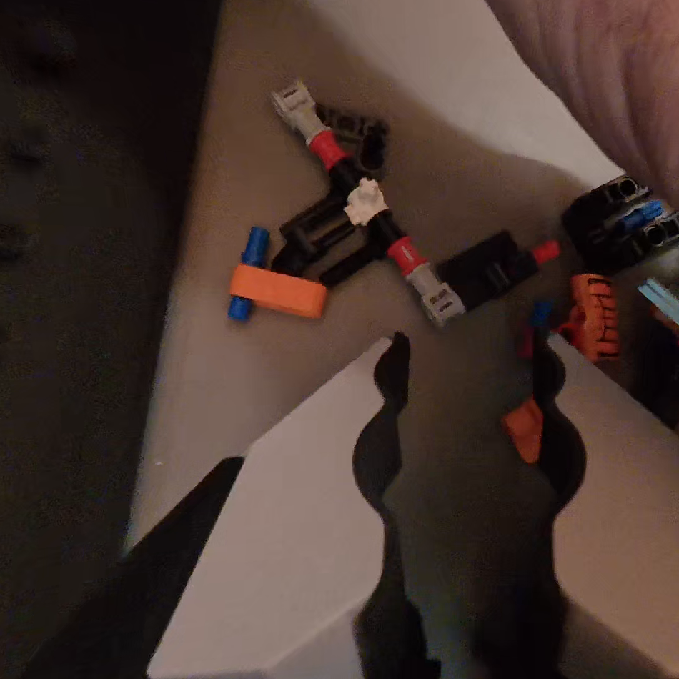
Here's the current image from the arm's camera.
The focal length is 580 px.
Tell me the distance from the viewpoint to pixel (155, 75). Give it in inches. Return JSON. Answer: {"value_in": 6.1}
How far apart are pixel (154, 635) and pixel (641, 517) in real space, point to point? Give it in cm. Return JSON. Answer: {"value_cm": 6.4}
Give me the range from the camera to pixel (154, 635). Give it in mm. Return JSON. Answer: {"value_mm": 70}
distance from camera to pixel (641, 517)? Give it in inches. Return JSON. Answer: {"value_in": 2.8}
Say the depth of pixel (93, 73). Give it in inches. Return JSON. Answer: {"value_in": 5.9}
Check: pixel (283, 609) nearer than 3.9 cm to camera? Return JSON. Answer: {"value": false}
